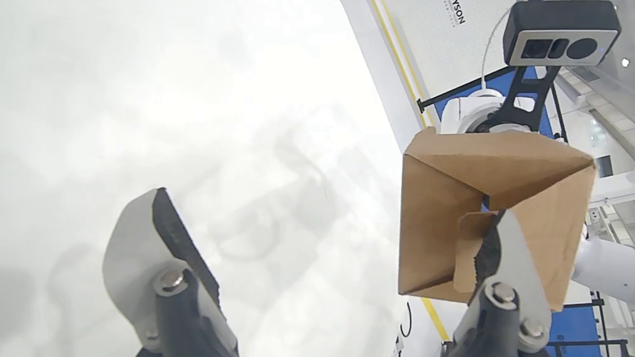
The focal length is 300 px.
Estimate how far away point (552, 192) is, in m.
0.123
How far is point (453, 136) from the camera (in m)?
0.158
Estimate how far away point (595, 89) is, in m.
5.226
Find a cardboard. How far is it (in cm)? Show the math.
Location: (534, 175)
Opposite edges: (401, 210), (582, 224)
Apparent size = √((582 − 401)² + (224 − 210)²) = 182 px
Actual size ≈ 8.1 cm
Depth = focal length × actual size ÷ apparent size = 300 × 8.1 ÷ 182 = 13.4 cm
